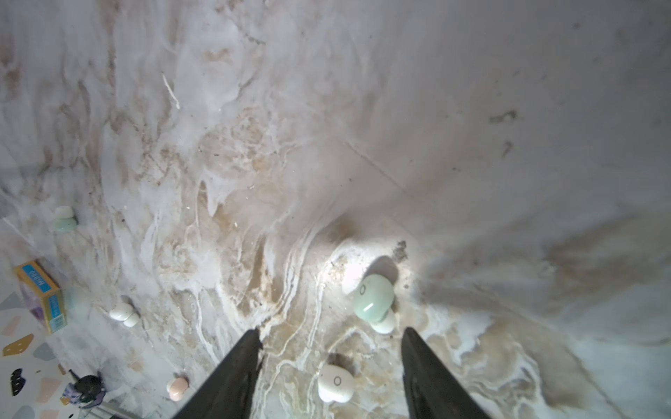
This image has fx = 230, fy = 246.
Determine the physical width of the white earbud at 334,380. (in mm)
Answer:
20 mm
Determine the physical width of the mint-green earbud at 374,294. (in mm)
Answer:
17 mm
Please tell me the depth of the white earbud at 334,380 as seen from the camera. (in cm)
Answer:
13.1 cm
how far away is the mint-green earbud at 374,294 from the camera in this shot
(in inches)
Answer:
4.2 in
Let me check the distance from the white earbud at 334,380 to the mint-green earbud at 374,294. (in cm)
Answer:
6.2 cm
